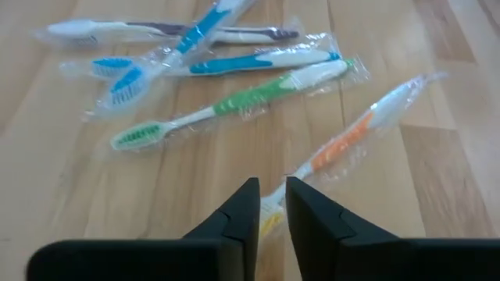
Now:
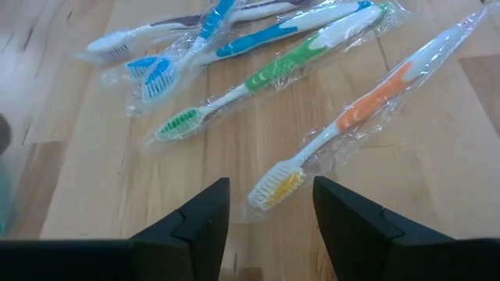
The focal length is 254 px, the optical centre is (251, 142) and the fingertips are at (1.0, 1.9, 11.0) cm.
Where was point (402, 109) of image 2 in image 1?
[363, 158]
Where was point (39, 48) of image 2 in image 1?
out of view
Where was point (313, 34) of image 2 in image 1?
[285, 74]
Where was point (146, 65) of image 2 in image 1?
[114, 66]
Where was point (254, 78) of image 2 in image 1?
[223, 103]
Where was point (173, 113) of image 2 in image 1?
[133, 123]
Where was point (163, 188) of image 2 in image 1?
[109, 200]
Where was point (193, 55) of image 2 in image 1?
[166, 67]
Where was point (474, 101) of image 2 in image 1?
[406, 165]
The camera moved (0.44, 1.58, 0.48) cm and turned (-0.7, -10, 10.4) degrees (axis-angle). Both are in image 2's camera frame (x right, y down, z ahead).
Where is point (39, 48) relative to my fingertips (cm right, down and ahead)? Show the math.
In image 1: out of view, so can't triangulate
Estimated depth ≈ 22.9 cm
Right of the camera ≈ -19.4 cm
Down from the camera ≈ -8.7 cm
From the fingertips = (right, down, depth) − fingertips = (-19.4, -8.7, 22.9) − (1.0, 1.9, 11.0) = (-20.4, -10.6, 11.9) cm
Is that point where the fingertips would close? no
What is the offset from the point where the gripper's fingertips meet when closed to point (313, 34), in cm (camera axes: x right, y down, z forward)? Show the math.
In image 1: (285, 74)
Lens distortion: small
Without the rotation = (285, 74) rotated by (0.7, 10, -10.4) degrees = (318, 59)
Disparity in y = 59 − 34 = 25 px
Pixels from centre = 59 − 142 = -83 px
Depth = (focal length × move down − pixels from centre × move ahead) ÷ disparity = (254 × 1.58 − (-83) × 0.48) ÷ 25 = (401.32 − (-39.84)) ÷ 25 = 441.16 ÷ 25 = 17.6 cm
Right of the camera = (x − centre x) × depth ÷ focal length = (313 − 251) × 17.6 ÷ 254 = 4.3 cm
Down from the camera = (y − centre y) × depth ÷ focal length = (34 − 142) × 17.6 ÷ 254 = -7.5 cm
From the fingertips = (right, down, depth) − fingertips = (4.3, -7.5, 17.6) − (1.0, 1.9, 11.0) = (3.3, -9.4, 6.6) cm
Is that point where the fingertips would close? no
